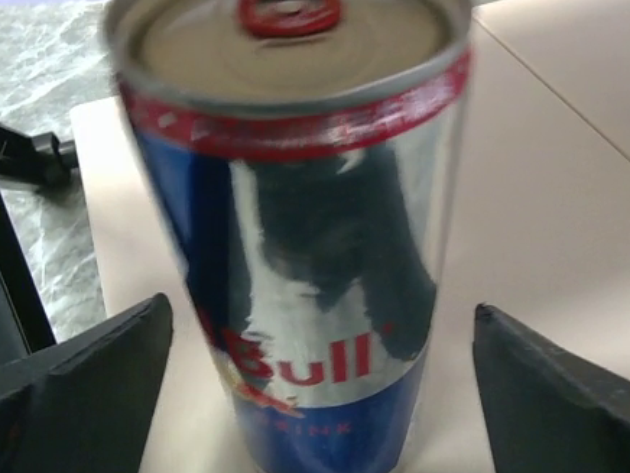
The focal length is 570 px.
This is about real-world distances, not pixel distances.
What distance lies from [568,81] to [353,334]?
246 millimetres

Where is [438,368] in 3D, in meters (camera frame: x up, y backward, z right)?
(-0.044, -0.187, 0.041)

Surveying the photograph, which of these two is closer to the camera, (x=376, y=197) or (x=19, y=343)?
(x=376, y=197)

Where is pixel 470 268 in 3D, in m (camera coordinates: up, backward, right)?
(-0.012, -0.214, 0.059)

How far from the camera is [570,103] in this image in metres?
0.275

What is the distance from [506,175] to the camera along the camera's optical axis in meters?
0.245

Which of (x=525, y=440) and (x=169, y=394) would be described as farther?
(x=169, y=394)

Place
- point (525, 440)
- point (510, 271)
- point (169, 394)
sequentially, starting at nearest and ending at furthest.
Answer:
point (525, 440) < point (169, 394) < point (510, 271)

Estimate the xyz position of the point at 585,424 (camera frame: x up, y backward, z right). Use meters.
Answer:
(-0.027, -0.078, 0.039)

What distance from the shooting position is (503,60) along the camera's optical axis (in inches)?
11.84

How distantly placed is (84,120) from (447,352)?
0.686ft

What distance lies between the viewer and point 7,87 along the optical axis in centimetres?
36.1

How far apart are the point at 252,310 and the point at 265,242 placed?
0.66 inches

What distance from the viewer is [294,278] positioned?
8.4 centimetres

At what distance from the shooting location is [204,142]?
0.069 metres

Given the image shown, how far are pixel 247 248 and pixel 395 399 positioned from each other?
60 mm

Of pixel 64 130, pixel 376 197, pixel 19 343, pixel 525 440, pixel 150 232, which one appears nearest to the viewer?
pixel 376 197

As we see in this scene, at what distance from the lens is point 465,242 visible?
22.2 centimetres

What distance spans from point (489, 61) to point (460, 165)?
0.278ft

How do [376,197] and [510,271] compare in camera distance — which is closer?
[376,197]

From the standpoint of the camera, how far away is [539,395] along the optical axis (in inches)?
3.81

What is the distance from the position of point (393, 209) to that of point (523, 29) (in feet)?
0.936

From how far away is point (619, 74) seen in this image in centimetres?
28.7
